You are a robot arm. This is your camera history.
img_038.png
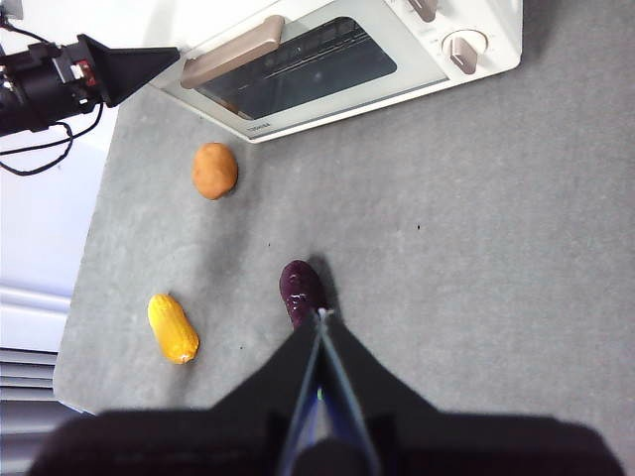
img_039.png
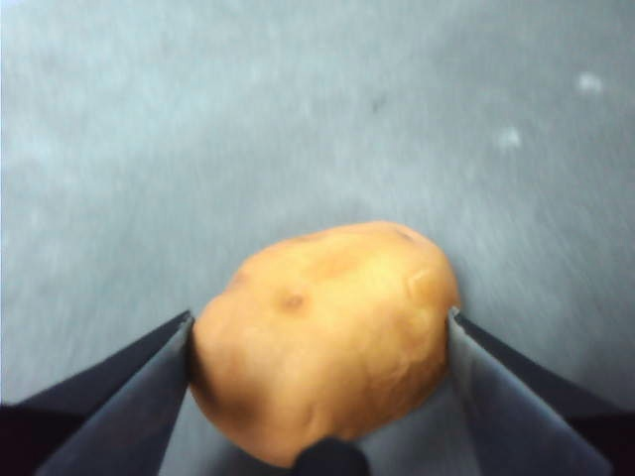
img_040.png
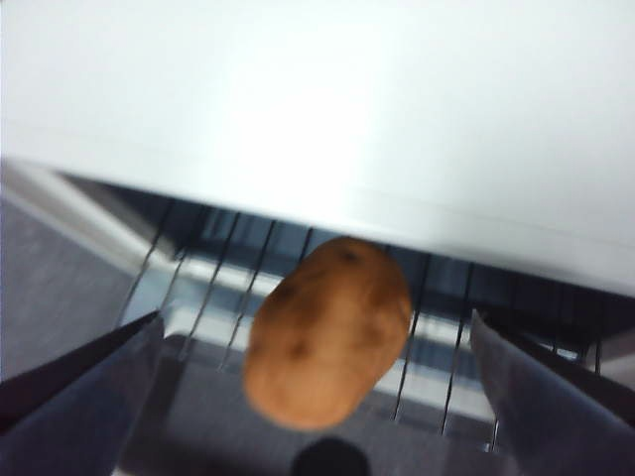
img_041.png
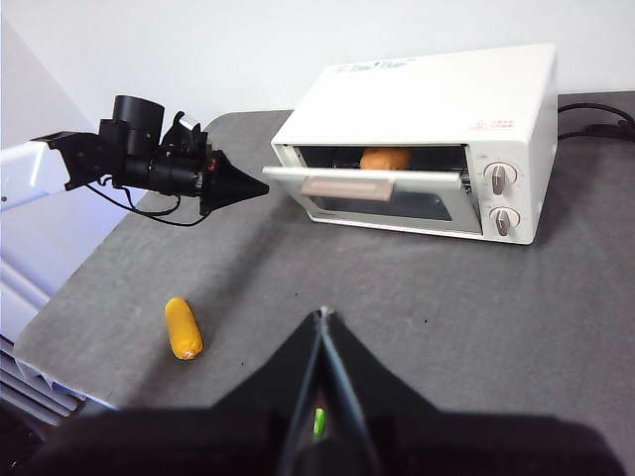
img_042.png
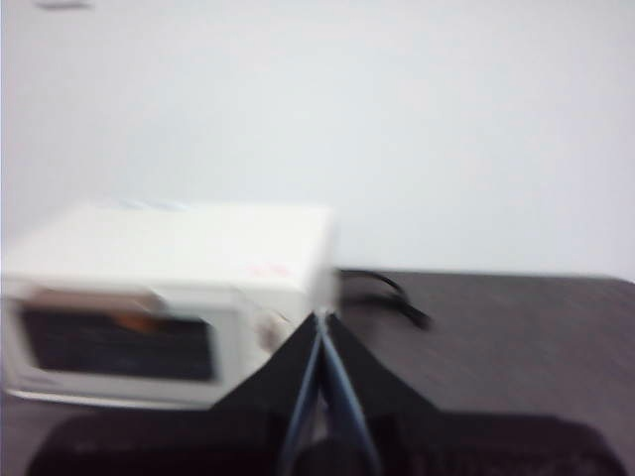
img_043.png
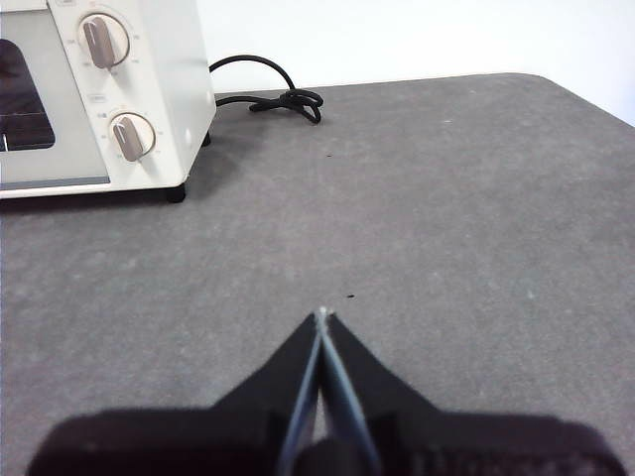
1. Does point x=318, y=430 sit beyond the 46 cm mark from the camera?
nope
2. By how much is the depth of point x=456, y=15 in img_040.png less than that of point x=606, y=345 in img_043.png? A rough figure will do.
12 cm
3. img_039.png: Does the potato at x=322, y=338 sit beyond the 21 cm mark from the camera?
nope
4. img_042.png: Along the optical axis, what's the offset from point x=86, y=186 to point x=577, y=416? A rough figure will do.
-31 cm
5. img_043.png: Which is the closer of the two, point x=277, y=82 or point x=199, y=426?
point x=199, y=426
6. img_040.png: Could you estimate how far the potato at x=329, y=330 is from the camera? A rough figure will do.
17 cm
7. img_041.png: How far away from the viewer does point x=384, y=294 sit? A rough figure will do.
67 cm
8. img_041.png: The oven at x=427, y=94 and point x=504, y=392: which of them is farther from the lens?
the oven at x=427, y=94
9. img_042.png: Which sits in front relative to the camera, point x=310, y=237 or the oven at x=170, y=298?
the oven at x=170, y=298
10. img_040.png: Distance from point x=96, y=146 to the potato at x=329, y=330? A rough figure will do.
10 cm
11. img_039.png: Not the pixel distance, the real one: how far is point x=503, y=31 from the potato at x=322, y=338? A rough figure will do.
27 cm
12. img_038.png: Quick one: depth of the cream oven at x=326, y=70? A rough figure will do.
45 cm
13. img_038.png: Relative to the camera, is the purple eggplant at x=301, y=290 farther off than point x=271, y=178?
nope
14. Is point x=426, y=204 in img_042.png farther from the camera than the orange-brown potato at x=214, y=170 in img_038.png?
yep
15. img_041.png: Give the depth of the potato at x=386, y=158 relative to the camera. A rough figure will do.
60 cm
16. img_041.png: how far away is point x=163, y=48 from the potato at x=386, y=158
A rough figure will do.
82 cm
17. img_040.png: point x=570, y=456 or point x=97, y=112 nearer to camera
point x=570, y=456
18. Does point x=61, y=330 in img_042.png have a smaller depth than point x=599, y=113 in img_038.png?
nope
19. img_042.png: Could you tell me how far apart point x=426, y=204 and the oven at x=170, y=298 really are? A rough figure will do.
52 cm
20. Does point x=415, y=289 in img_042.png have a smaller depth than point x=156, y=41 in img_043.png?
nope
